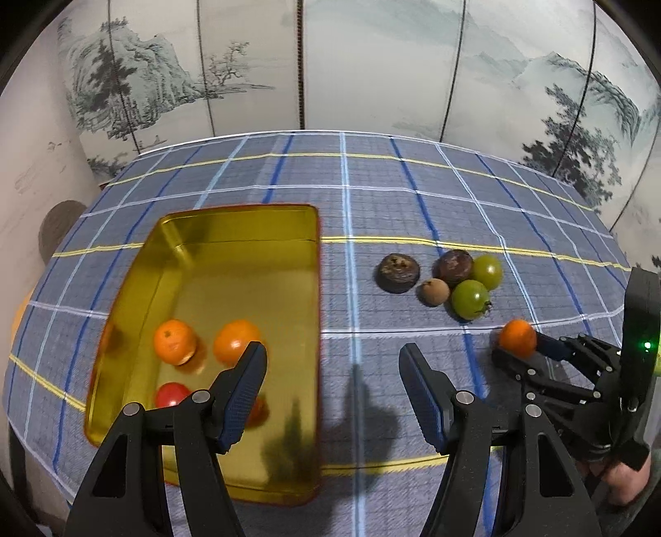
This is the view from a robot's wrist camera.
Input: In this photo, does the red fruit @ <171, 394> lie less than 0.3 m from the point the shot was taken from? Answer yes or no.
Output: Yes
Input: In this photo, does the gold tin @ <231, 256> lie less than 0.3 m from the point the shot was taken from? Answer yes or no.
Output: Yes
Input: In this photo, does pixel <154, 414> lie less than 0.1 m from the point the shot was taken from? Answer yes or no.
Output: Yes
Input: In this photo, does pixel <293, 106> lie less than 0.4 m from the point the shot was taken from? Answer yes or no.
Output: No
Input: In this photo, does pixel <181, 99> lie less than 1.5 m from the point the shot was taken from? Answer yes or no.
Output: Yes
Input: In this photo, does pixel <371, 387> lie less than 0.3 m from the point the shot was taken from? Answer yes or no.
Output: Yes
